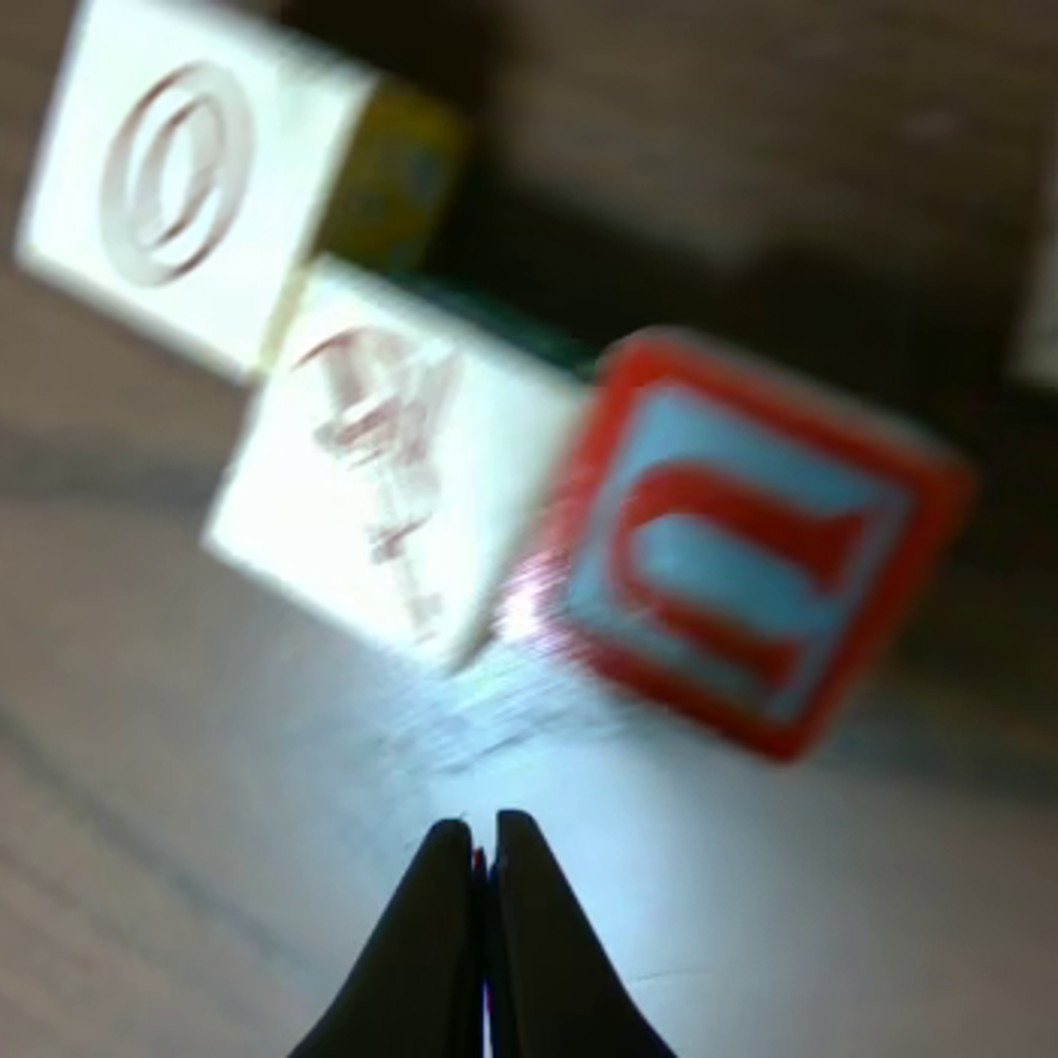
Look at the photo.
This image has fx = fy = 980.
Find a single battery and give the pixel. Not in frame.
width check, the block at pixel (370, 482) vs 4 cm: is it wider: No.
